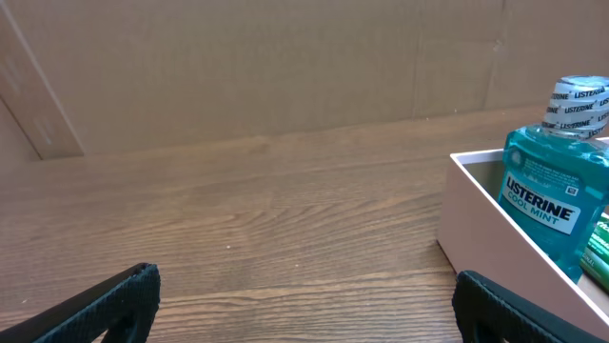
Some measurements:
For the next grasp on the bottle, shift left or shift right?
A: right
B: left
A

